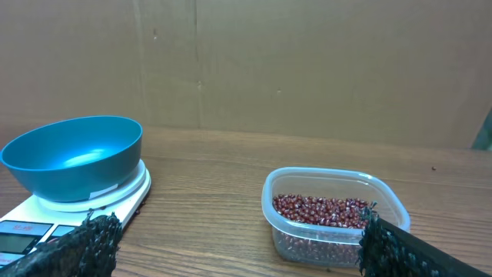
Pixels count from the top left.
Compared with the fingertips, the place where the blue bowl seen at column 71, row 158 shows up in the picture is higher.
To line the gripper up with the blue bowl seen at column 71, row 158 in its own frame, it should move 0.279 m to the left and 0.126 m down.
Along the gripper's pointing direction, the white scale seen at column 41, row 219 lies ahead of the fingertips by 0.168 m.
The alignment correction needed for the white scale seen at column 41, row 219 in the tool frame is 0.257 m to the left and 0.154 m down.
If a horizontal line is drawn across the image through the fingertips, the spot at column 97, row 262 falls below it.
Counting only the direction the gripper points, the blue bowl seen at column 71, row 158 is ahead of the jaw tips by 0.274 m.
